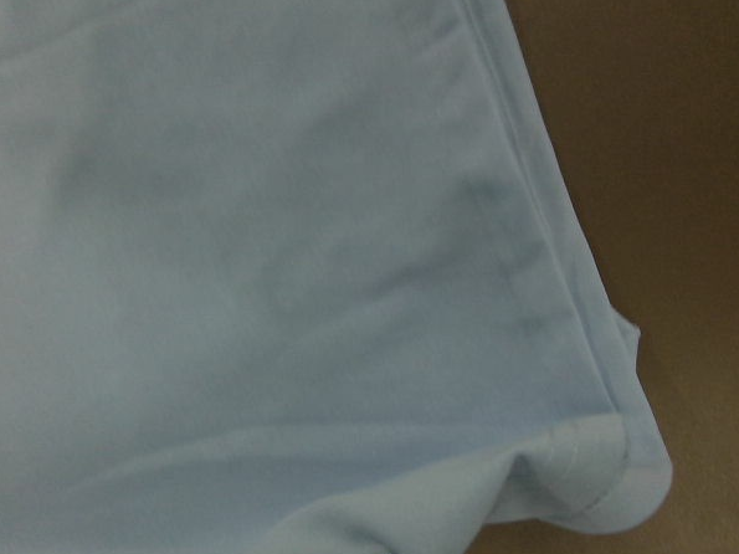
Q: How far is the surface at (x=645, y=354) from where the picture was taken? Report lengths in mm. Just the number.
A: 211
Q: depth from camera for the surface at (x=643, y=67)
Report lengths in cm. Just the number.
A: 19.7
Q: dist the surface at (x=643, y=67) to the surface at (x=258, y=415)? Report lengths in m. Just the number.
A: 0.189
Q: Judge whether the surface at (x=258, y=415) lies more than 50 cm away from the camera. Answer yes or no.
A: No
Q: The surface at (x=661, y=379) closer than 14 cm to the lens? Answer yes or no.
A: No
